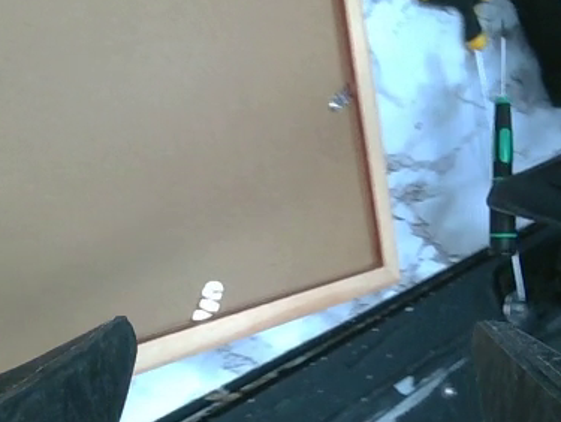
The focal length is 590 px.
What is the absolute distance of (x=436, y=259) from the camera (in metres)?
0.425

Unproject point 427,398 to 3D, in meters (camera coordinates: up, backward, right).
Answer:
(-0.137, -0.412, 0.107)

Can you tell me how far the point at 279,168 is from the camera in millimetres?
346

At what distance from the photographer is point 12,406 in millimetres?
93

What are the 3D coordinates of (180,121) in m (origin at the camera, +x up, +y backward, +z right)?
(0.046, -0.318, -0.052)

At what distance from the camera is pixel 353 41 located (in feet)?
1.192

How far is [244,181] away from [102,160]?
0.078m

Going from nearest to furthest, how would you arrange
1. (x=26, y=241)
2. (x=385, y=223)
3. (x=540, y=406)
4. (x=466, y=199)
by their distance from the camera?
(x=540, y=406) < (x=26, y=241) < (x=385, y=223) < (x=466, y=199)

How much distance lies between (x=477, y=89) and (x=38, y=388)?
1.400ft

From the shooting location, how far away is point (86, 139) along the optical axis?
0.955 feet

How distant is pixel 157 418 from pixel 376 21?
284mm

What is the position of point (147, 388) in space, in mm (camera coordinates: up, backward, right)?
(-92, -302, -68)

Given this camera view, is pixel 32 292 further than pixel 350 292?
No

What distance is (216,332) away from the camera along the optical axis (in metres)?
0.305

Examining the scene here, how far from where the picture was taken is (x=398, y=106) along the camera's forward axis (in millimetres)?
409

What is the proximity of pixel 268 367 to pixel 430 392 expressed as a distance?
0.143 metres

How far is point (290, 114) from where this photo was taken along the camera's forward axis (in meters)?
0.350

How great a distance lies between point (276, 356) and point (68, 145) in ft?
0.535

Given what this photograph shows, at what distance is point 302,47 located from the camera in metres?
0.356

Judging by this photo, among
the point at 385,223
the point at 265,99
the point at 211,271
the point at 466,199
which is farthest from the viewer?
the point at 466,199

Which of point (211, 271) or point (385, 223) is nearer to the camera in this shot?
point (211, 271)

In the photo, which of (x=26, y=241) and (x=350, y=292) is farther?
(x=350, y=292)

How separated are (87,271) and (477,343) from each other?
0.671 ft
